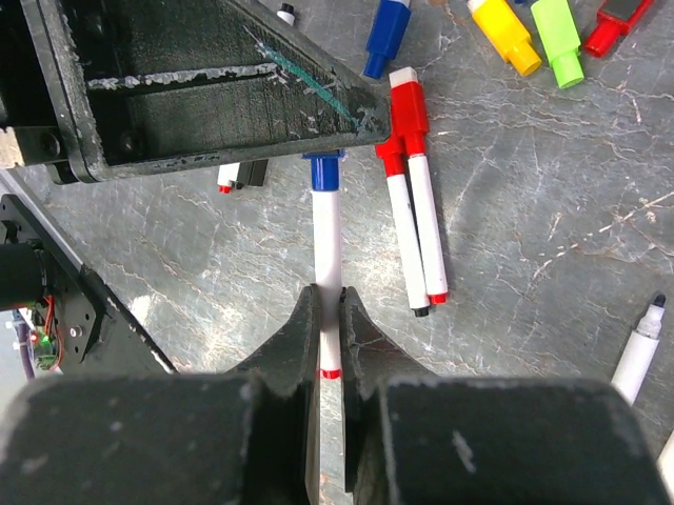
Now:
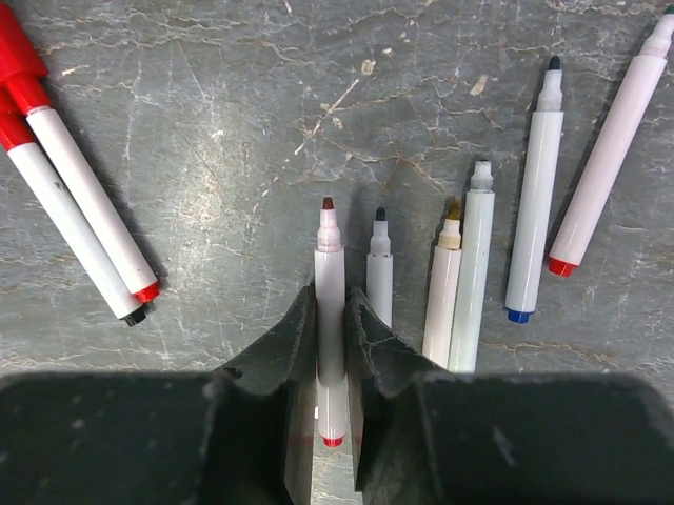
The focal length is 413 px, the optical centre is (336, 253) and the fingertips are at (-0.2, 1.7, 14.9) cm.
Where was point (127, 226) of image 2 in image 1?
[441, 246]
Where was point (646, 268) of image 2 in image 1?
out of view
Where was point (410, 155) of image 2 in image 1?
out of view
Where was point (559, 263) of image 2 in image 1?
out of view
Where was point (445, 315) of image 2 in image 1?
out of view
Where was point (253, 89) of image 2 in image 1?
[581, 174]
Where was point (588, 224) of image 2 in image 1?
out of view
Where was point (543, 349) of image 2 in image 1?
out of view
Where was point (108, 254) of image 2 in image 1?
[423, 262]
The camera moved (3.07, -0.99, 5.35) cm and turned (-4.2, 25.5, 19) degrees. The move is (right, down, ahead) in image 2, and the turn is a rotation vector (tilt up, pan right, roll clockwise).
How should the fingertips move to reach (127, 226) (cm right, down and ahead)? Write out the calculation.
Same point in image 1: (441, 246)
Lens distortion: small
Without the rotation = (441, 246) rotated by (4.2, -25.5, -19) degrees = (244, 213)
Disparity in x = 244 − 127 = 117 px
Pixels from centre = 244 − 336 = -92 px
Depth = (focal length × move right − pixels from centre × move ahead) / disparity = (413 × 3.07 − (-92) × 5.35) / 117 = (1267.91 − (-492.2)) / 117 = 1760.11 / 117 = 15.0 cm
Right of the camera = (x − centre x) × depth / focal length = (127 − 336) × 15.0 / 413 = -7.6 cm
Down from the camera = (y − centre y) × depth / focal length = (226 − 253) × 15.0 / 413 = -1.0 cm
Offset = (right, down, depth) − fingertips = (-7.6, -1.0, 15.0) − (-0.2, 1.7, 14.9) = (-7.4, -2.7, 0.1) cm
Is that point where the fingertips would close? no
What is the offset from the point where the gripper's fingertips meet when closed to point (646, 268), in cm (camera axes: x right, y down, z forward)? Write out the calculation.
Same point in image 1: out of view, so can't triangulate
Estimated depth ≈ 14.5 cm
Right of the camera = (x − centre x) × depth / focal length = (646 − 336) × 14.5 / 413 = 10.9 cm
Down from the camera = (y − centre y) × depth / focal length = (268 − 253) × 14.5 / 413 = 0.5 cm
Offset = (right, down, depth) − fingertips = (10.9, 0.5, 14.5) − (-0.2, 1.7, 14.9) = (11.1, -1.2, -0.4) cm
Is that point where the fingertips would close? no
